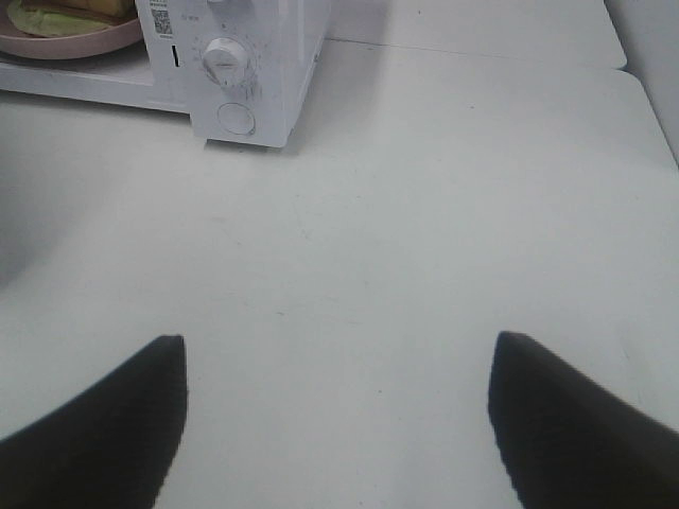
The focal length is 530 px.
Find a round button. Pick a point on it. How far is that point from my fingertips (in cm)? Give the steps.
Where the fingertips would meet: at (340, 371), depth ≈ 12.0 cm
Round button: at (237, 119), depth ≈ 50.1 cm
Forward = object depth − fingertip depth = 50.1 − 12.0 = 38.1 cm
Right of the fingertips ≈ -9.7 cm
Down from the fingertips ≈ -14.0 cm
Total distance = √(forward² + right² + down²) = √(38.1² + (-9.7)² + (-14.0)²) = 41.7 cm
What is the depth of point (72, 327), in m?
0.402
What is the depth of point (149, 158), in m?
0.528
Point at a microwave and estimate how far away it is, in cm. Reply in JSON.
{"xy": [227, 63], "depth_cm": 44.0}
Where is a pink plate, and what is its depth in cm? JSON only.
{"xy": [17, 42], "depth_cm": 51.4}
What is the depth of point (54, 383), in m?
0.372
